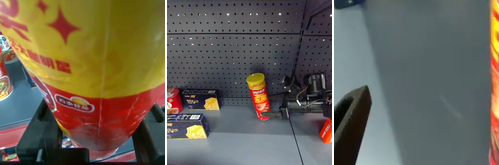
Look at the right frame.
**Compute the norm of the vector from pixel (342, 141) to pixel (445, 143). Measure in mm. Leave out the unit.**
159

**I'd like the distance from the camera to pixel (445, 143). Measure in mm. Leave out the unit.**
245

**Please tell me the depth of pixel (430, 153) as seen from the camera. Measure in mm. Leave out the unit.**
241

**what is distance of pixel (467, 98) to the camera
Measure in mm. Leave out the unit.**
266

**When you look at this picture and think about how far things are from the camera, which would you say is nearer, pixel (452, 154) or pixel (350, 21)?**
pixel (452, 154)

